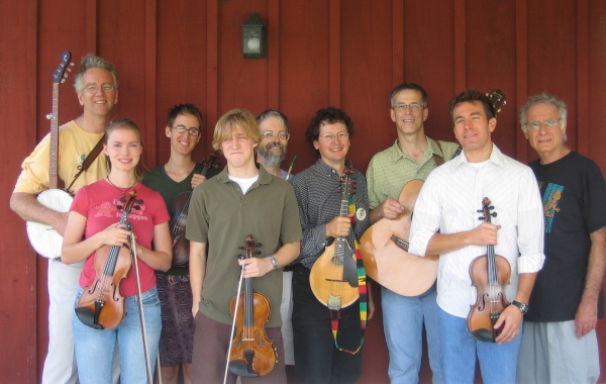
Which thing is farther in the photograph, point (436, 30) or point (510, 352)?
point (436, 30)

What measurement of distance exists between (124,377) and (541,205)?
231 centimetres

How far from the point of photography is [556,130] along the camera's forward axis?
3426 mm

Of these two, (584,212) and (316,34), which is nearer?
(584,212)

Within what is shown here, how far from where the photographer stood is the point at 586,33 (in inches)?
170

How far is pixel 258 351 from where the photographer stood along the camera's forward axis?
2.87 metres

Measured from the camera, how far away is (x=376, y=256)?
362 centimetres

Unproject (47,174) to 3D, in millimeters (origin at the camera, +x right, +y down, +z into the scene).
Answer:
(-1525, -106, 3561)

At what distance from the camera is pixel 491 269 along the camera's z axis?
2.87 m

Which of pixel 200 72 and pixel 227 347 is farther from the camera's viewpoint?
pixel 200 72

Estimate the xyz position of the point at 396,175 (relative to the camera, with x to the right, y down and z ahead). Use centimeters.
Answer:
(62, -11, 395)

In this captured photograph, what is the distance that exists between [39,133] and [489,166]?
9.82 feet

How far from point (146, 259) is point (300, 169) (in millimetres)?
1560

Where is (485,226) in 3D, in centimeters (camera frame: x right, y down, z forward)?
(89, 17, 291)

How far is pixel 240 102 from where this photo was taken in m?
4.29

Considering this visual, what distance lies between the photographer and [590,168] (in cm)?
332

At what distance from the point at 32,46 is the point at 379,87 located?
245 centimetres

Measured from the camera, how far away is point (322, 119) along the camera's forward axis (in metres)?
3.87

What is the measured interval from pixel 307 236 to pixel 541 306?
138 cm

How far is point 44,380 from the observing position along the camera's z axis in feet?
11.6

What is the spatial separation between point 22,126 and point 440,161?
2.85 metres
